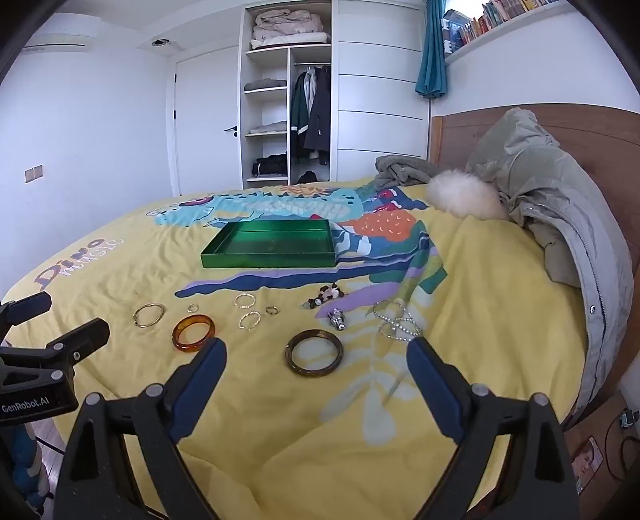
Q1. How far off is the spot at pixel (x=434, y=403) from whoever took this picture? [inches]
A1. 3.0 inches

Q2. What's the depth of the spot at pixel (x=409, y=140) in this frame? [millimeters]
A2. 1535 millimeters

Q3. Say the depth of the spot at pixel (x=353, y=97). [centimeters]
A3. 142.7 centimeters

